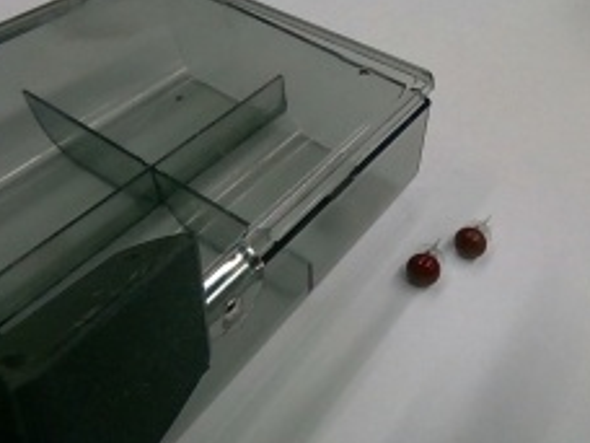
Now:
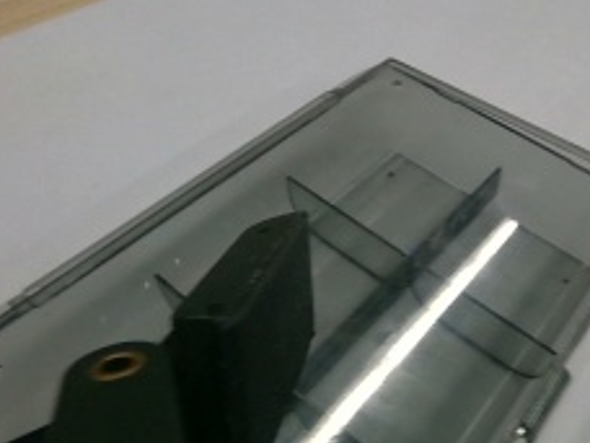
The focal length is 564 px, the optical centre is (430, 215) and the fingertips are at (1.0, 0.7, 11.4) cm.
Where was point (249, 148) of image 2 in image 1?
out of view
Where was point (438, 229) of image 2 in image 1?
[195, 137]
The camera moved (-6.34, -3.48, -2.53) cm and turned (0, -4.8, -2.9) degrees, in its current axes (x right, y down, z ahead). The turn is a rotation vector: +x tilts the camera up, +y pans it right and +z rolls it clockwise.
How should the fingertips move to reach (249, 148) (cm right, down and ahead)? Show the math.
In image 1: out of view, so can't triangulate
Depth: about 19.9 cm
Right of the camera = (x - centre x) * depth / focal length = (249 - 430) * 19.9 / 564 = -6.4 cm
Down from the camera = (y - centre y) * depth / focal length = (148 - 215) * 19.9 / 564 = -2.4 cm
From the fingertips = (right, down, depth) - fingertips = (-6.4, -2.4, 19.9) - (1.0, 0.7, 11.4) = (-7.4, -3.1, 8.5) cm
Between the fingers? no
